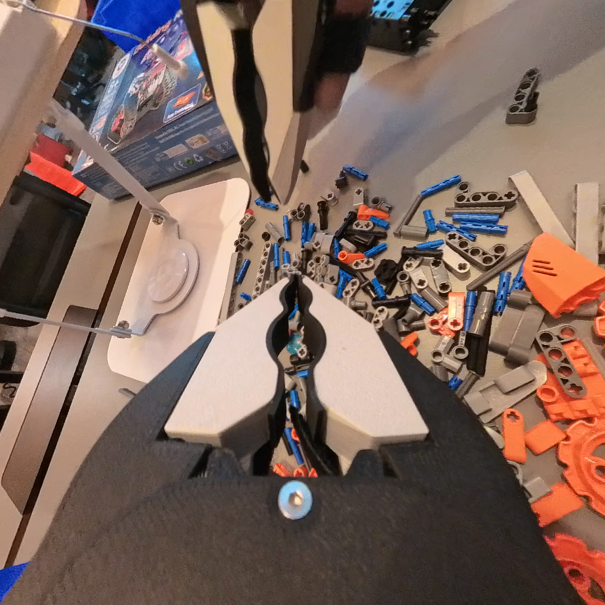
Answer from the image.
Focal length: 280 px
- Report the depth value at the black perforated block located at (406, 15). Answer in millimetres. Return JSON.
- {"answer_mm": 219}
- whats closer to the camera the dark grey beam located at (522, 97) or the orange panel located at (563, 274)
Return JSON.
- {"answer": "orange panel"}
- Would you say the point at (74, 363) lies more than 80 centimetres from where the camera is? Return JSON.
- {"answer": false}
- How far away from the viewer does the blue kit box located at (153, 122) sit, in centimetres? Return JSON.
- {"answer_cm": 30.5}
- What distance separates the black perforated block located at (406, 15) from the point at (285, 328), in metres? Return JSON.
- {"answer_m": 0.271}
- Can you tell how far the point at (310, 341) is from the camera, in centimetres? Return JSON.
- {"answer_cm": 10.7}
